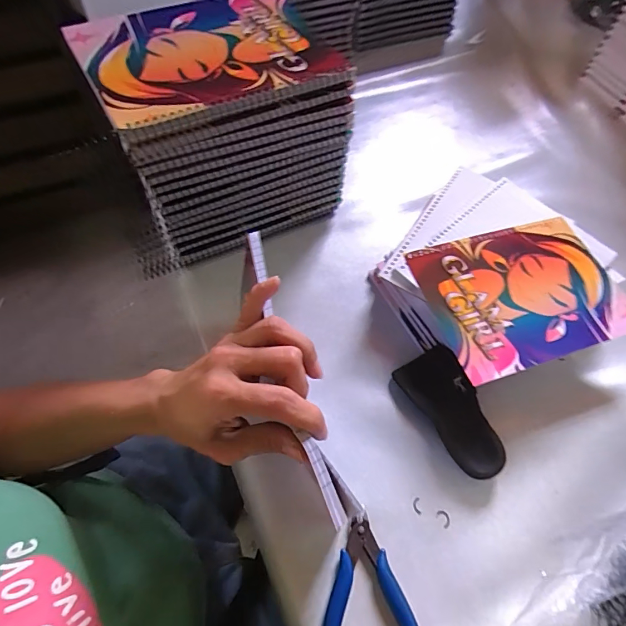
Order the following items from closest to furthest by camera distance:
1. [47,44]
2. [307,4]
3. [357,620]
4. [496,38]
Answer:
[357,620], [307,4], [496,38], [47,44]

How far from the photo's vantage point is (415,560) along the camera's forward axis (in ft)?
1.061

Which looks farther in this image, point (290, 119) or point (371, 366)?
point (371, 366)

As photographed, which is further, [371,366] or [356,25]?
[356,25]

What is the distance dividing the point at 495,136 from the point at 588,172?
0.450ft

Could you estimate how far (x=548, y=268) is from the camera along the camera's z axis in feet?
1.347

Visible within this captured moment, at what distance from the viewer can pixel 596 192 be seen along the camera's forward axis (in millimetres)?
548

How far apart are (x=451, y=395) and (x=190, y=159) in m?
0.310

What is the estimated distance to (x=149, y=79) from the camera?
314mm

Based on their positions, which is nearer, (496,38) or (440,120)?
(440,120)

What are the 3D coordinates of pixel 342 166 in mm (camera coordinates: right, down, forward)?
(31, -158, 434)

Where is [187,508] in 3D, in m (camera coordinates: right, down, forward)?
(-0.145, 0.227, 0.468)

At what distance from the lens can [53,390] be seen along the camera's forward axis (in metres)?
0.316

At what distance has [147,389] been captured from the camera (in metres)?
0.282

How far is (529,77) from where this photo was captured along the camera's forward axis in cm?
64.5

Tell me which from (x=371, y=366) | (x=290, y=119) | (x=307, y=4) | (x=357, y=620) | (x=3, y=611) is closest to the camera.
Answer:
(x=3, y=611)

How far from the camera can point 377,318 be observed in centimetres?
43.2

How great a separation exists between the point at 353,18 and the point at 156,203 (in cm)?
45.3

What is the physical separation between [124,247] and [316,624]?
133.7 centimetres

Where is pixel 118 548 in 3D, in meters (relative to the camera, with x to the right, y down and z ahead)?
(-0.171, 0.208, 0.356)

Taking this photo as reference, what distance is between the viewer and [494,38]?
2.265ft

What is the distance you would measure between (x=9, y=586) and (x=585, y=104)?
879 millimetres

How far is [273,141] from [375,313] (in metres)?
0.200
